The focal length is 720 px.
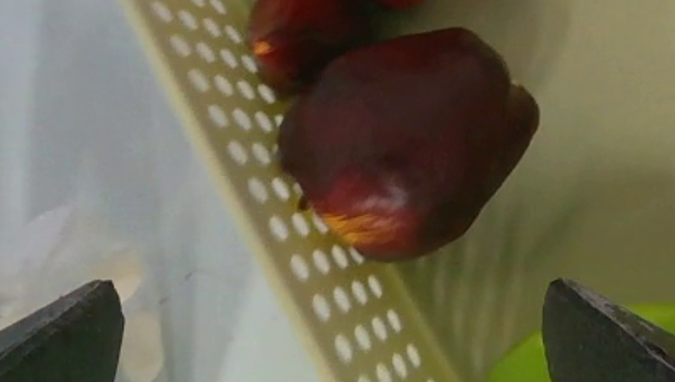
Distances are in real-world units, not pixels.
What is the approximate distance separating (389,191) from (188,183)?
0.456 ft

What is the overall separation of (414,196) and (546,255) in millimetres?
75

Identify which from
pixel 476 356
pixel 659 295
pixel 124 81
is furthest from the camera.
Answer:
pixel 124 81

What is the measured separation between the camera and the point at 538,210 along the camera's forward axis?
0.892 feet

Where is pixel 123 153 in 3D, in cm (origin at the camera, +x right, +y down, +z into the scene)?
(-10.4, -1.8, 34.8)

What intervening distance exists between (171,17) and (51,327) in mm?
170

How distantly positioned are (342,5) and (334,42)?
0.049ft

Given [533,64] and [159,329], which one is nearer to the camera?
[533,64]

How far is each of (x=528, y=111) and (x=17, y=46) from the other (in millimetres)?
272

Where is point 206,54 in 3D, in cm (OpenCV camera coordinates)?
(-4.8, -5.0, 26.6)

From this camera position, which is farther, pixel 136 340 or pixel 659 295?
pixel 136 340

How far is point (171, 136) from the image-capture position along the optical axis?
338mm

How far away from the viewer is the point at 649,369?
9.9 centimetres

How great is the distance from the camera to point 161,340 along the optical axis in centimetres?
33.8

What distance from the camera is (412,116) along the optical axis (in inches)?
8.81

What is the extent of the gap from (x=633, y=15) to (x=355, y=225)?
0.13 meters

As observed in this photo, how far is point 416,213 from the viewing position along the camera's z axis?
0.744 ft

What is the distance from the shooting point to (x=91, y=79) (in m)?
0.36

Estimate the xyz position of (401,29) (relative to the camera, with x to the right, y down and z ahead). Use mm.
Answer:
(25, -65, 293)

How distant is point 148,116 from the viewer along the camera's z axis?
34.3cm

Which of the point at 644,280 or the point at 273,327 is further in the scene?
the point at 273,327

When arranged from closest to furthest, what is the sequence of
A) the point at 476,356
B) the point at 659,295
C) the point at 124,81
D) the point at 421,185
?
the point at 421,185 → the point at 659,295 → the point at 476,356 → the point at 124,81

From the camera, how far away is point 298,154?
242 millimetres
